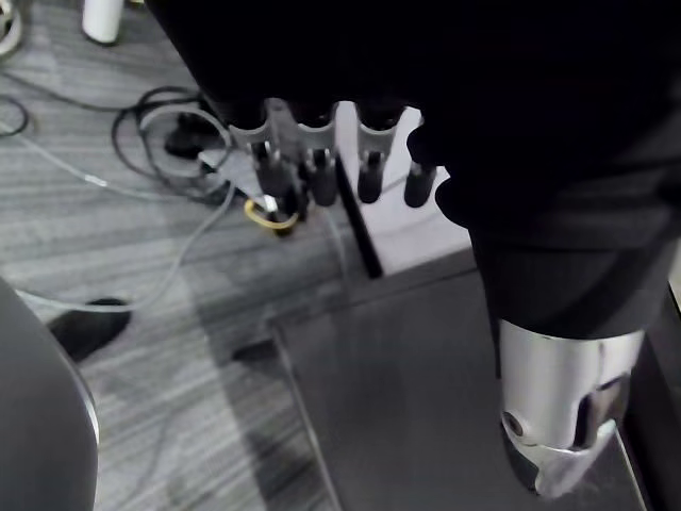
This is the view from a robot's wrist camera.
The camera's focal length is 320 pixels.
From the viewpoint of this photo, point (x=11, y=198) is 0.470 m away.
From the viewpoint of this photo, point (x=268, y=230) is 0.735 m away.
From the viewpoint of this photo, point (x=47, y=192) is 0.500 m away.
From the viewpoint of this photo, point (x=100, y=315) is 0.494 m away.
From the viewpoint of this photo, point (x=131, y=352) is 0.513 m away.
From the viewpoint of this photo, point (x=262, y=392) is 0.628 m away.
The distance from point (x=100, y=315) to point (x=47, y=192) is 0.216 m.
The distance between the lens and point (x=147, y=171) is 0.602 m.
